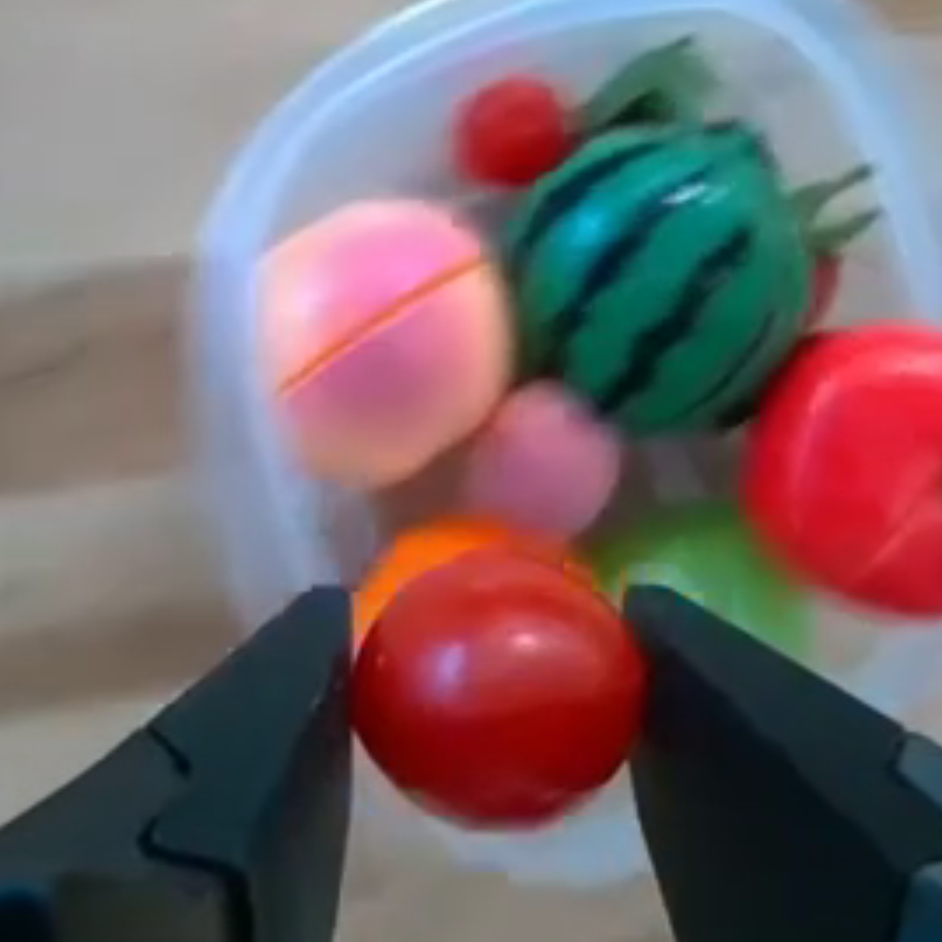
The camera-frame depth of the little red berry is 24 cm.
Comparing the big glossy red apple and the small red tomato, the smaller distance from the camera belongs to the small red tomato.
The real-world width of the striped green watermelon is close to 6 cm.
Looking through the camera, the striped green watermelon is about 21 cm away.
